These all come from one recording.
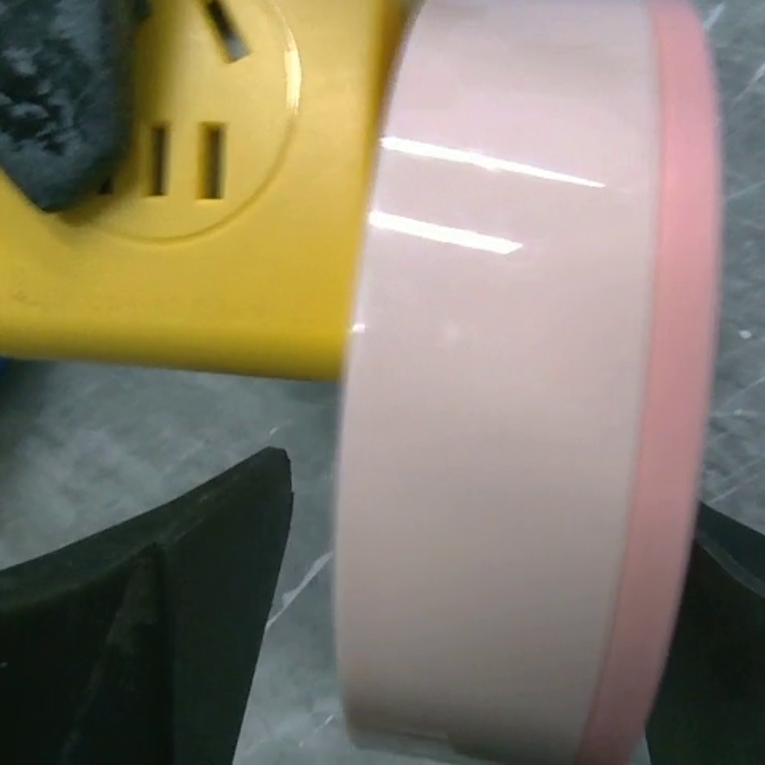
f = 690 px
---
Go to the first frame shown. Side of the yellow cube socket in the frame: left.
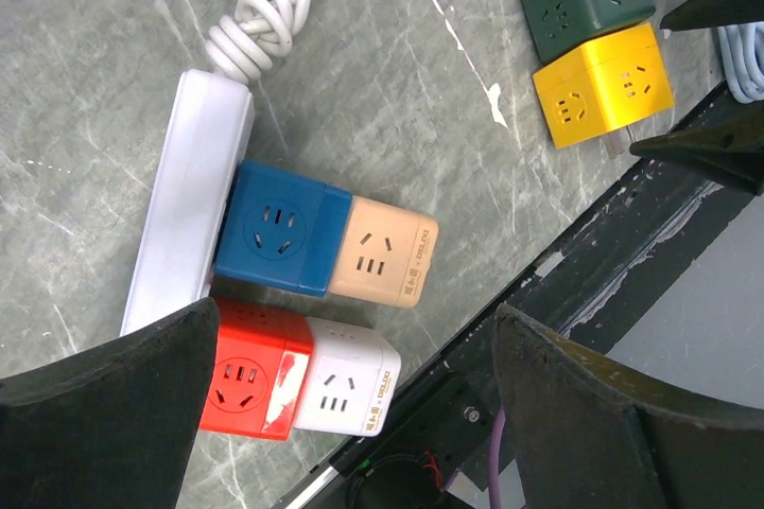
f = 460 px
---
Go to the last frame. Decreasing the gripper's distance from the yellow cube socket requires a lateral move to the right.
